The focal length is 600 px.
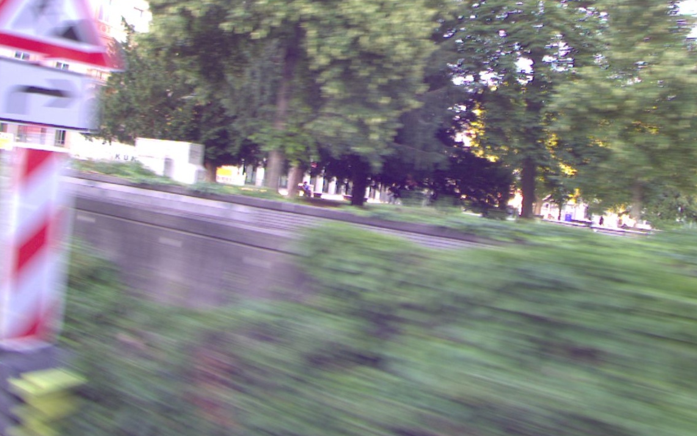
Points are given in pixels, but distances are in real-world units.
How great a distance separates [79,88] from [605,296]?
2.92 meters

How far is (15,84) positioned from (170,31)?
31.5ft

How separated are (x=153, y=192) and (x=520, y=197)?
2516cm

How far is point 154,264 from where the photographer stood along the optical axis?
418cm

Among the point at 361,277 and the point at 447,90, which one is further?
the point at 447,90

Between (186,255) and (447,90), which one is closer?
(186,255)

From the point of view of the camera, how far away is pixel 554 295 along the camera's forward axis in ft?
8.89

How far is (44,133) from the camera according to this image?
3.29 m

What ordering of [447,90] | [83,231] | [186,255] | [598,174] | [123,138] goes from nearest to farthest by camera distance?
1. [186,255]
2. [83,231]
3. [598,174]
4. [447,90]
5. [123,138]

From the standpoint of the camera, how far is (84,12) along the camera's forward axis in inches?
132

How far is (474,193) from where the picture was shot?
32485mm

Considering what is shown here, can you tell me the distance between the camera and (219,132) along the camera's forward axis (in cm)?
2587

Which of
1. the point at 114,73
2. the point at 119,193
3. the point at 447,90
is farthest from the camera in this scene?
the point at 447,90

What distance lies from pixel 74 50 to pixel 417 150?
1781 cm

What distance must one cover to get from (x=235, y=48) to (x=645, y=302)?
15.7 m

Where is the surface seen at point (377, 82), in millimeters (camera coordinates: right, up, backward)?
(613, 2747, -12601)

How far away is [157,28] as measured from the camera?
1168 centimetres

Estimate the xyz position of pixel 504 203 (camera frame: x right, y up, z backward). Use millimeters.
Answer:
(8265, 746, -31700)

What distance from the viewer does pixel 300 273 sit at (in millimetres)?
3471

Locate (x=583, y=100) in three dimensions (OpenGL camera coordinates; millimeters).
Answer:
(6256, 3009, -15828)

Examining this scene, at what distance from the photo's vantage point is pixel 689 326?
7.77 ft

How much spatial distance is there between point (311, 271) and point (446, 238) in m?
3.84
